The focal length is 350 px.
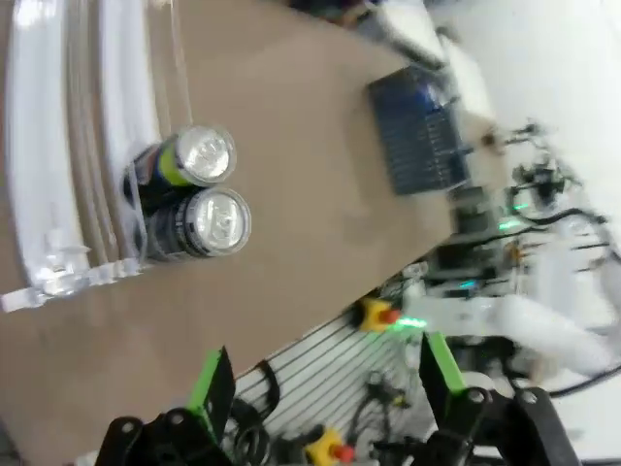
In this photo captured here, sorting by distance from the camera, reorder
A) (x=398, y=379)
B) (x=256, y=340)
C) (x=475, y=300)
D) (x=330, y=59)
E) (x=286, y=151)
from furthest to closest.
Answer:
(x=398, y=379) > (x=475, y=300) > (x=330, y=59) > (x=286, y=151) > (x=256, y=340)

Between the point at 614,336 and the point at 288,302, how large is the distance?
791 mm

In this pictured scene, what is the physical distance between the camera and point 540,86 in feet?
10.276

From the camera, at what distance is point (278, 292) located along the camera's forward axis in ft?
1.657

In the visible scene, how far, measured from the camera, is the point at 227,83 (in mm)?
466

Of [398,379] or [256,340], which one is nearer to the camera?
[256,340]

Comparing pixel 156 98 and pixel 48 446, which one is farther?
pixel 156 98

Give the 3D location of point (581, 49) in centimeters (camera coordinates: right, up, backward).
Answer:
(294.1, 224.4, -262.2)

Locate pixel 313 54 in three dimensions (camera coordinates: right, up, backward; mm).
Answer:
(-7, 399, -636)

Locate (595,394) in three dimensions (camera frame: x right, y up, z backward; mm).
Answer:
(2718, -1399, -2454)

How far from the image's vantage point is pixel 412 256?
84.4 cm

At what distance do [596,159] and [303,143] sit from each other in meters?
3.996

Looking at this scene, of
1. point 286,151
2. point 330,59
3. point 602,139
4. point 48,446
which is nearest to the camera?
point 48,446

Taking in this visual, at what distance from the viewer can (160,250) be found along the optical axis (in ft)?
1.000

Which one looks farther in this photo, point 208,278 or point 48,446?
point 208,278

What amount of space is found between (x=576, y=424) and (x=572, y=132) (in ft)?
10.336

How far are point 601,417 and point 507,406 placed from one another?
397.3cm

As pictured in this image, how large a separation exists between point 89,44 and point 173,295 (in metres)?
0.324

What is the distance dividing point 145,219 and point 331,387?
0.611m

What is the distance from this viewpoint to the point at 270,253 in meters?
0.501

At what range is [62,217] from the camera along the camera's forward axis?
0.932 ft

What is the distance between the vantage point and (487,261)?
2754 millimetres

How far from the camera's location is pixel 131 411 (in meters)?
0.323
